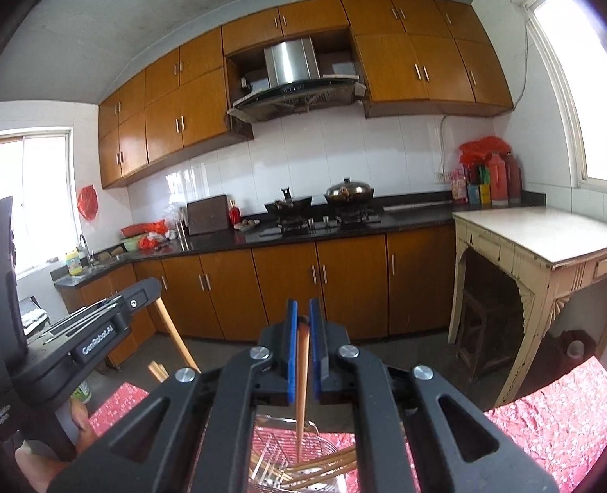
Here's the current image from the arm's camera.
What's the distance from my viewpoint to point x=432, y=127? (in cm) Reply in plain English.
The camera is separated from point x=432, y=127 by 144.5 centimetres.
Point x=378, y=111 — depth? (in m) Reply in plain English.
Point x=378, y=111 has a depth from the camera of 1.351 metres.
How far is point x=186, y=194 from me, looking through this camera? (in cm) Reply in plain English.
The camera is separated from point x=186, y=194 by 194.2 centimetres.
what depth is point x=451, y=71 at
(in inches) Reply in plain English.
The camera sees point x=451, y=71 at a depth of 39.2 inches.
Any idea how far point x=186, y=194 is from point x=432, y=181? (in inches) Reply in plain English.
The direct distance between point x=186, y=194 and point x=432, y=181 works out to 80.6 inches.
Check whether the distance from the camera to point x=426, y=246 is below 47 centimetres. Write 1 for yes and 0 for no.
0
